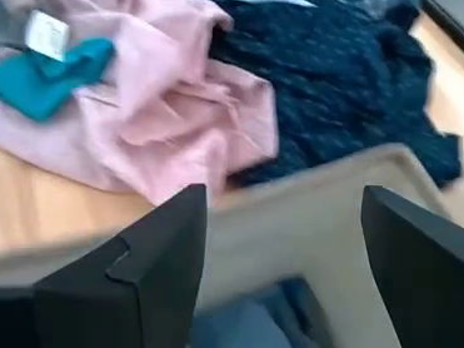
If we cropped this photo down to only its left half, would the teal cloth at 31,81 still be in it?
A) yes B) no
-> A
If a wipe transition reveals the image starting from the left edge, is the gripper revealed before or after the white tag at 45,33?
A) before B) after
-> B
